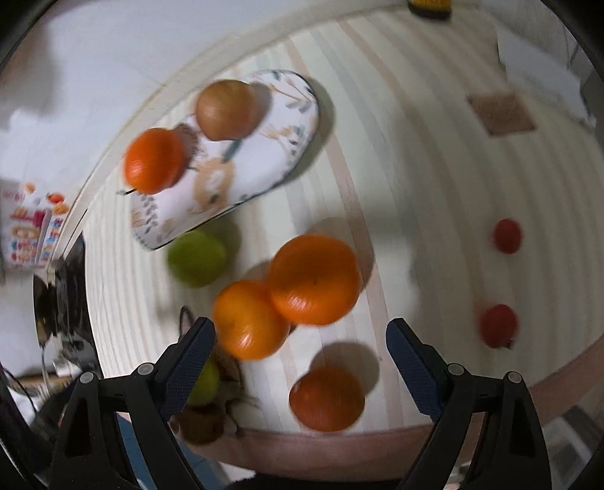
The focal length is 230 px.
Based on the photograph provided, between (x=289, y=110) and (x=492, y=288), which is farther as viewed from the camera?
(x=289, y=110)

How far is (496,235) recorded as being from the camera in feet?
0.420

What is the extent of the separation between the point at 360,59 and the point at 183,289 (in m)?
0.319

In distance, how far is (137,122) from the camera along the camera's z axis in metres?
0.289

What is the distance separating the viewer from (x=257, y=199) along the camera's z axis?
0.686 feet

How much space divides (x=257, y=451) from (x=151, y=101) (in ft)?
1.656

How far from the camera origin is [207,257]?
181 mm

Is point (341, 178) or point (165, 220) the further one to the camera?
point (165, 220)

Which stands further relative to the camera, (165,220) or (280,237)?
(165,220)

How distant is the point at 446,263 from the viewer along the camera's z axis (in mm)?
146

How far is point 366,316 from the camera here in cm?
16.4

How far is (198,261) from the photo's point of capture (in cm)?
17.8

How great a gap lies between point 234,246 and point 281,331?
96mm

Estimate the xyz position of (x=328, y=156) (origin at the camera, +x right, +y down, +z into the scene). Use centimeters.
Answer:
(2.2, -7.5, 18.8)

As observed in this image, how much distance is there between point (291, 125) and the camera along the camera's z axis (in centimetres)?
19.5

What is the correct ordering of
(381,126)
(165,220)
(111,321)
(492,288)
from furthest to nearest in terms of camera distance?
(111,321)
(165,220)
(381,126)
(492,288)

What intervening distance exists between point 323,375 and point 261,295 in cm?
7.0

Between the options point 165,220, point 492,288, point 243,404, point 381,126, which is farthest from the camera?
point 165,220

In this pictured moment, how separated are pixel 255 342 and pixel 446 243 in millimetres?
151

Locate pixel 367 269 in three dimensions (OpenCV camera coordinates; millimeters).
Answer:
(48, 18, 168)

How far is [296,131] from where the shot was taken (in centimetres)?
19.0

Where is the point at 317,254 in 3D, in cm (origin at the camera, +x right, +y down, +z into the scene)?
(0.9, 0.5, 13.5)

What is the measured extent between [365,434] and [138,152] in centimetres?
35.1
